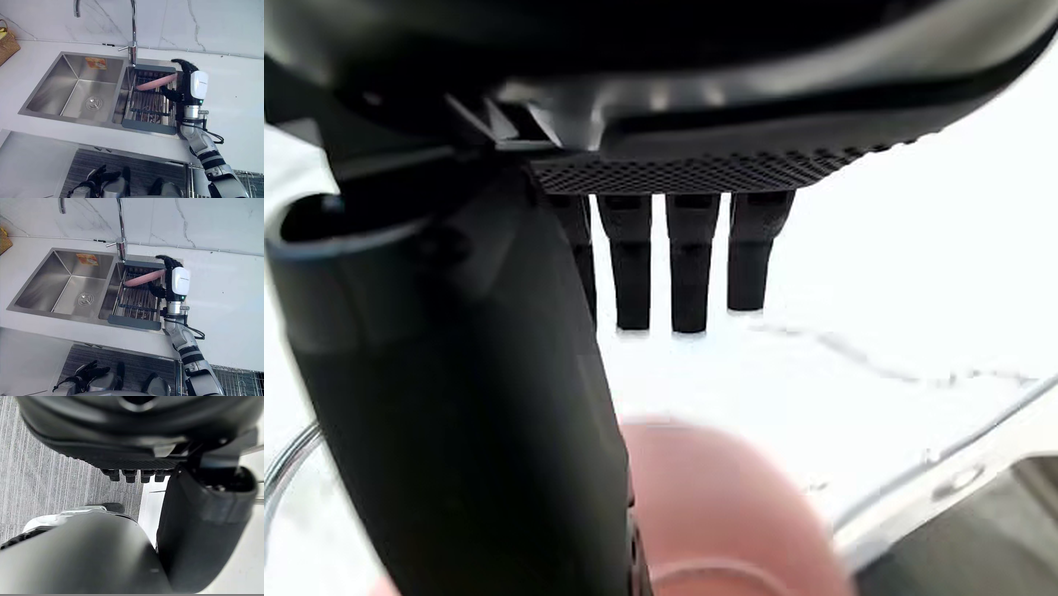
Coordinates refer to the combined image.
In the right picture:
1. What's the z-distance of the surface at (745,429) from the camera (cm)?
Around 37.0 cm
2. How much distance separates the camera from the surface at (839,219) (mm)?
Around 402 mm
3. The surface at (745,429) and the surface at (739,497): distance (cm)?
Around 9.2 cm
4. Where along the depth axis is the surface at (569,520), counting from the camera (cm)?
Around 5.8 cm
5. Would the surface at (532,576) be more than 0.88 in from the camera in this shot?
Yes
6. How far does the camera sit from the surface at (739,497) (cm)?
Around 28.2 cm
